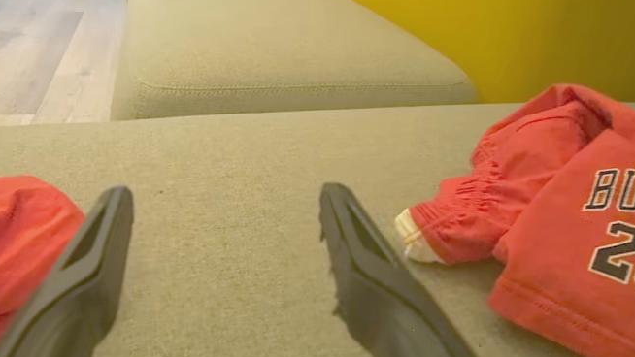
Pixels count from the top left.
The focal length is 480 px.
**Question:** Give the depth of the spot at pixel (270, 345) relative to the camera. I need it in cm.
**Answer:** around 25 centimeters

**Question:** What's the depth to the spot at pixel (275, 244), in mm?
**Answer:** around 310 millimeters

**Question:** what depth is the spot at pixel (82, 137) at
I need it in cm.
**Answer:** around 40 centimeters

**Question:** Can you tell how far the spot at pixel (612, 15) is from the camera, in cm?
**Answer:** around 68 centimeters

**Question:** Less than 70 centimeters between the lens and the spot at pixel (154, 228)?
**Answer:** yes

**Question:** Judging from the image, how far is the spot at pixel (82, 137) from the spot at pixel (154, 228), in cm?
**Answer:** around 16 centimeters

